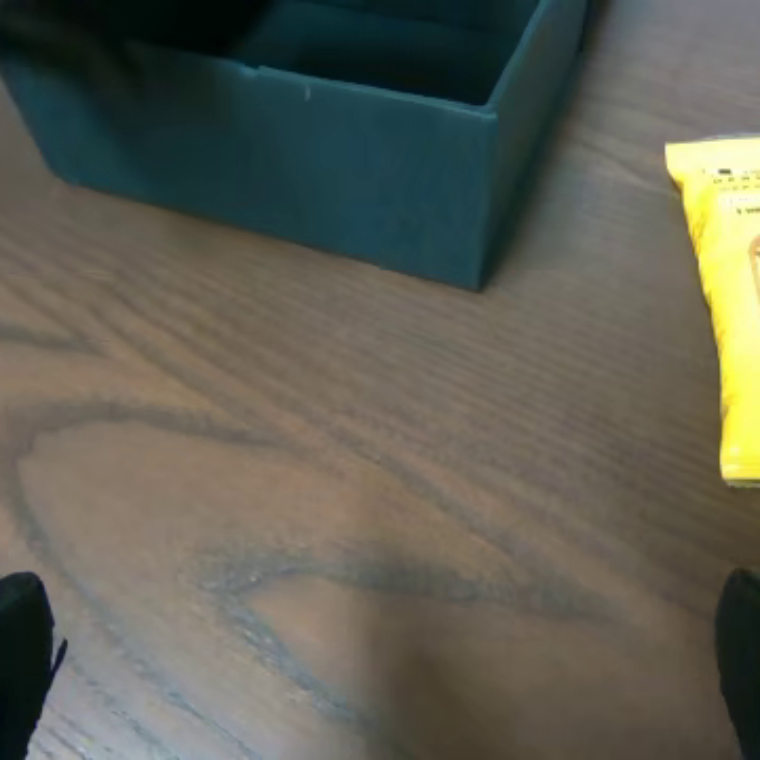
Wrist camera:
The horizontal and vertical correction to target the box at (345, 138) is 1.0 centimetres to the left and 5.0 centimetres up.
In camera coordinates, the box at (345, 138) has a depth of 21.2 centimetres.
